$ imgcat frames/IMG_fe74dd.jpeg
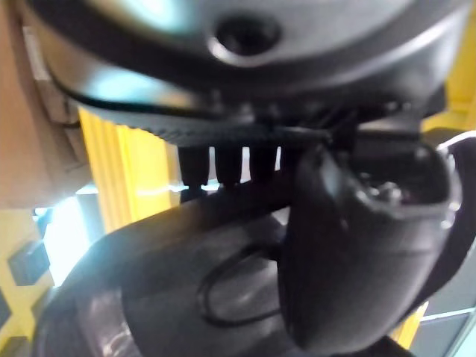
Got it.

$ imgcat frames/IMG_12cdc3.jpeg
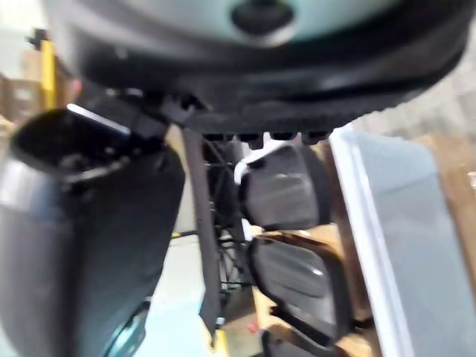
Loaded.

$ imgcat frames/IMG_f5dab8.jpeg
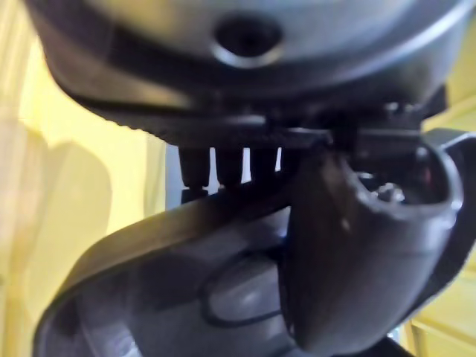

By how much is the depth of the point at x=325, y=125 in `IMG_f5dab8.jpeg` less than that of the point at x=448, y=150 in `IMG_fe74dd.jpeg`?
2.7 inches
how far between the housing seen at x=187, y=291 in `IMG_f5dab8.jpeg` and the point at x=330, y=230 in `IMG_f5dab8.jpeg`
2.7 inches
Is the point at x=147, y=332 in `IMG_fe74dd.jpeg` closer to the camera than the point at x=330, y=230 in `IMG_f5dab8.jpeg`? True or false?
false
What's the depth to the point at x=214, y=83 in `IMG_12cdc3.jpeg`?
1.8 inches
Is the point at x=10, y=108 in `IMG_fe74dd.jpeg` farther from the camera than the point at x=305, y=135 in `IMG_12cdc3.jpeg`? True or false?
true
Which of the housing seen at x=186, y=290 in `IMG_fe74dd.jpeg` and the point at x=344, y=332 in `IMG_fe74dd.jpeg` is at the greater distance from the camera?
the housing seen at x=186, y=290 in `IMG_fe74dd.jpeg`
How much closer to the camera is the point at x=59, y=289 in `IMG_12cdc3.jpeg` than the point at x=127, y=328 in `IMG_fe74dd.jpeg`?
1.6 inches
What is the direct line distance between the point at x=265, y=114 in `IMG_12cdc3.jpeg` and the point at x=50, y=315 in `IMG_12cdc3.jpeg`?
2.9 inches
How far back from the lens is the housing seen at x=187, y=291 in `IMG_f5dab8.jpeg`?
3.8 inches
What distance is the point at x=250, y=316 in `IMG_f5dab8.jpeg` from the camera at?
4.3 inches
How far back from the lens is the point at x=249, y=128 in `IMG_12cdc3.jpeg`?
2.7 inches
